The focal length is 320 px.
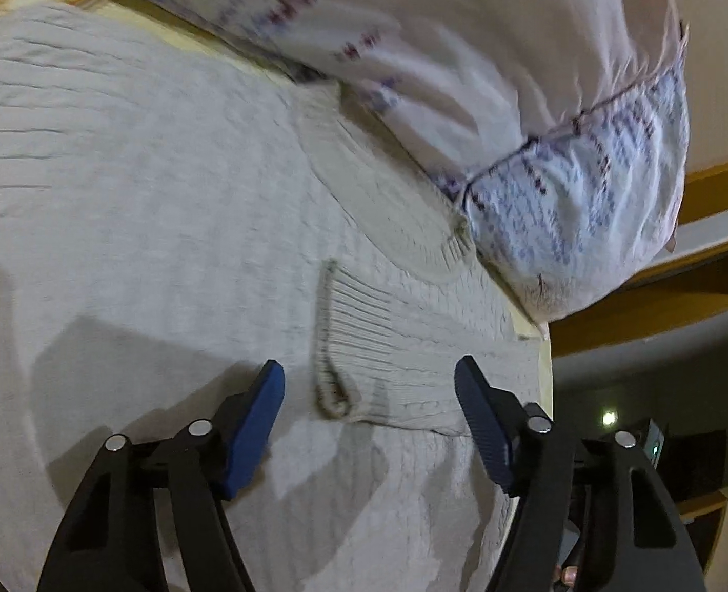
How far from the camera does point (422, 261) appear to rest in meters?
0.239

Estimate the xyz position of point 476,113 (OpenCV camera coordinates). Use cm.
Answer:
(8.0, -12.9, 18.7)

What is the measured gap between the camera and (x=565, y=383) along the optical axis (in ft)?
9.330

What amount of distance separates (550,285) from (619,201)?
0.498 feet

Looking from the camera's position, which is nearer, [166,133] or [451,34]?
[166,133]

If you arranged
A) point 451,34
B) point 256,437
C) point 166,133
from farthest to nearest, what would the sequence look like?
point 451,34, point 166,133, point 256,437

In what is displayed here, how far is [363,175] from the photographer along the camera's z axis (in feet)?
0.669

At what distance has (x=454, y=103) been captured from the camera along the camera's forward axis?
0.179 m

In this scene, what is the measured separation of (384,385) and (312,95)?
0.594 ft

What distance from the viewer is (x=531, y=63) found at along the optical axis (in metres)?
0.152

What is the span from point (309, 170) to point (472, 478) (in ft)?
0.905

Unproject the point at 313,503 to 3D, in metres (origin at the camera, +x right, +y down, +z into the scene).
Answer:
(-0.024, 0.096, 0.122)

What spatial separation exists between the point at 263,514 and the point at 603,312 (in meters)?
1.772

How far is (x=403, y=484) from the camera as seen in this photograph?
0.555ft

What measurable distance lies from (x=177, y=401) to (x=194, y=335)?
2.6 centimetres

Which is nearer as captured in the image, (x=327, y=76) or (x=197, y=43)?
(x=197, y=43)

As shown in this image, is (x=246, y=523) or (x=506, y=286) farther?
(x=506, y=286)

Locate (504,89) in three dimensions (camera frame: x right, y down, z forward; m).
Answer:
(0.103, -0.150, 0.178)

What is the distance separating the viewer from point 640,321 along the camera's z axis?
3.826ft

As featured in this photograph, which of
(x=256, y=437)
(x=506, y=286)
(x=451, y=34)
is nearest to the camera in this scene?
(x=256, y=437)

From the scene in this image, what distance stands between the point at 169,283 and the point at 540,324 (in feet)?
1.990

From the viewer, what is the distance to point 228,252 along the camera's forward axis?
12.1 cm

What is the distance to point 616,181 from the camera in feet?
0.764
